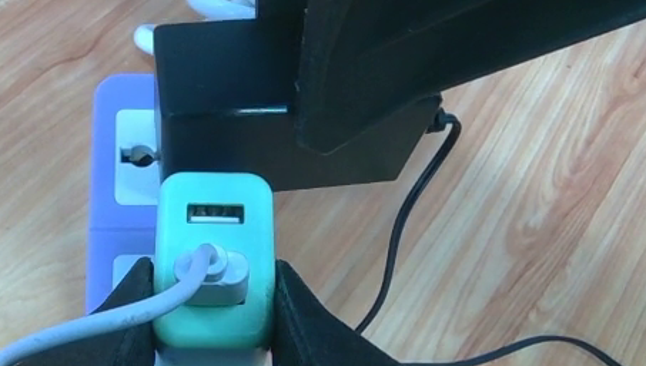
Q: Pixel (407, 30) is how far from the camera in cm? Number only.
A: 12.0
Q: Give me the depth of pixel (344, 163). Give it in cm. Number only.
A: 17.0
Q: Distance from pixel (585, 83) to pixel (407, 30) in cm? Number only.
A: 19.7
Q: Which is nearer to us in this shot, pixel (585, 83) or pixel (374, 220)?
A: pixel (374, 220)
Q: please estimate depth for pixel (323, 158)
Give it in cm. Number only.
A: 16.6
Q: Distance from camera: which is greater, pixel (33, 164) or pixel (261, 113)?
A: pixel (33, 164)
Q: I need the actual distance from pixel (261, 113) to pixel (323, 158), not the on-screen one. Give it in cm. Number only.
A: 2.6
